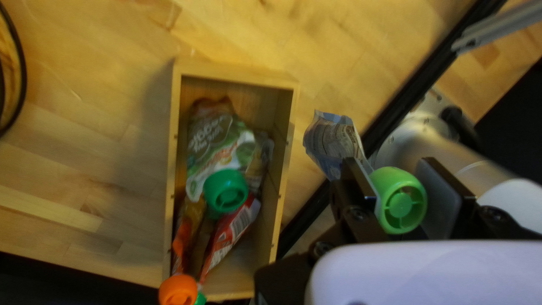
[request] the camera and the orange cap at (178, 291) less than 480 mm apart?
[reply] yes
[request] Depth-wise, the green-and-white pouch at (222, 147) or the red pouch at (231, 231): which comes first?
[reply] the green-and-white pouch
[request] Which is further off, the green-capped pouch at (332, 141) or the surface at (84, 186)?
[reply] the surface at (84, 186)
